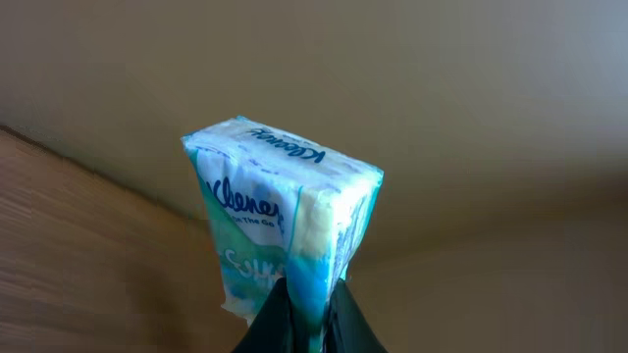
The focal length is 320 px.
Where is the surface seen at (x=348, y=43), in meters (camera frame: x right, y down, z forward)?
(0.024, -0.083, 0.198)

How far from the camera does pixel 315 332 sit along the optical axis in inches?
3.20

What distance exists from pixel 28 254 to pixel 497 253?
604mm

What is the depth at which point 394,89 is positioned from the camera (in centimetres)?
23.9

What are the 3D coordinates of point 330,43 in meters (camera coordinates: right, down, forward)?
(0.012, -0.082, 0.196)

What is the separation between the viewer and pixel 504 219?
521 millimetres

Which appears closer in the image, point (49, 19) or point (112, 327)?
point (49, 19)

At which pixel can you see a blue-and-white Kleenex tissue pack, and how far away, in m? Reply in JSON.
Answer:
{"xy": [280, 212], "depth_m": 0.075}

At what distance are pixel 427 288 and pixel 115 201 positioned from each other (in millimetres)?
504

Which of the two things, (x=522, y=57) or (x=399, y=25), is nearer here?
(x=399, y=25)

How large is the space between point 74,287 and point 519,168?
45.0cm

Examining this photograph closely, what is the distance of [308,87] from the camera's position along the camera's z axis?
0.224 meters

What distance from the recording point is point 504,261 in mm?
528

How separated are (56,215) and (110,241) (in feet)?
0.145

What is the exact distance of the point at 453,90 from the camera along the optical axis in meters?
0.252

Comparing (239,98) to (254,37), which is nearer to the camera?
(254,37)

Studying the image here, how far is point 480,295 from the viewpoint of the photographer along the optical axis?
52.5 cm

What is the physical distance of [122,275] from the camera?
25.1 cm
